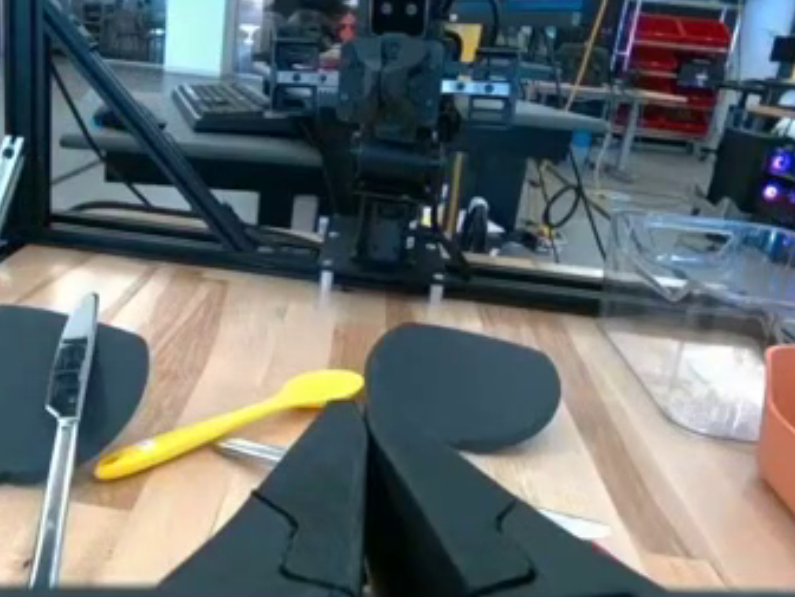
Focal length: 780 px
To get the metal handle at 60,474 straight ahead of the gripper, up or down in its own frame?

down

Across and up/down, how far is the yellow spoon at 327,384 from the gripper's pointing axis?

1.5 cm right, 18.0 cm down

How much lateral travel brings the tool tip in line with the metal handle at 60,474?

12.2 cm left

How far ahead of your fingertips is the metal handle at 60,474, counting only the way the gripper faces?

22.6 cm

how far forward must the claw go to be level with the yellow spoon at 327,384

37.4 cm

